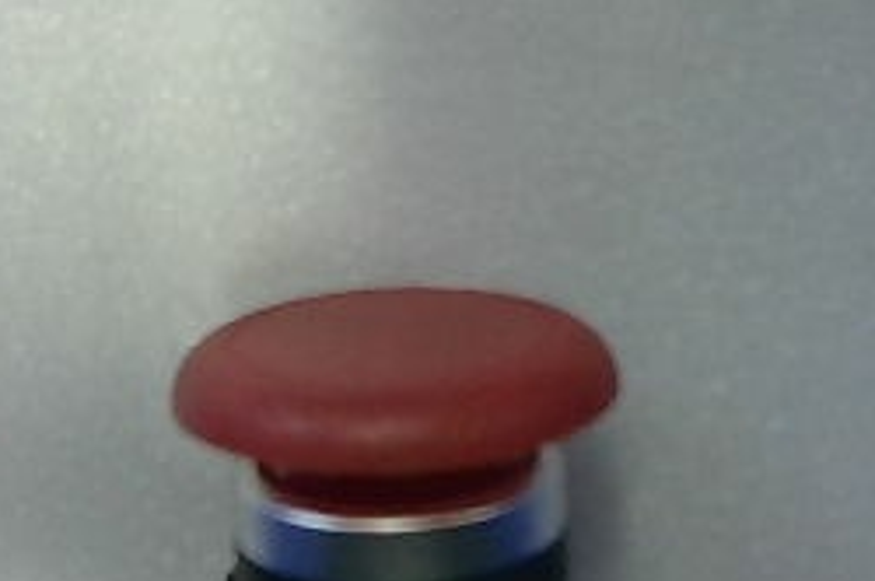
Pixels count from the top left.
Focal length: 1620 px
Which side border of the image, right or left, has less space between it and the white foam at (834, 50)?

Right.

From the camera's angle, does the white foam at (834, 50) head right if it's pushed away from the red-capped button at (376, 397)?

Yes.

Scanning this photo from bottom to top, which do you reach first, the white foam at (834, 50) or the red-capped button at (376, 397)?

The red-capped button.

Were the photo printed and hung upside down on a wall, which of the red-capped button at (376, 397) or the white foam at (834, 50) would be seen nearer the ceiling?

The red-capped button.

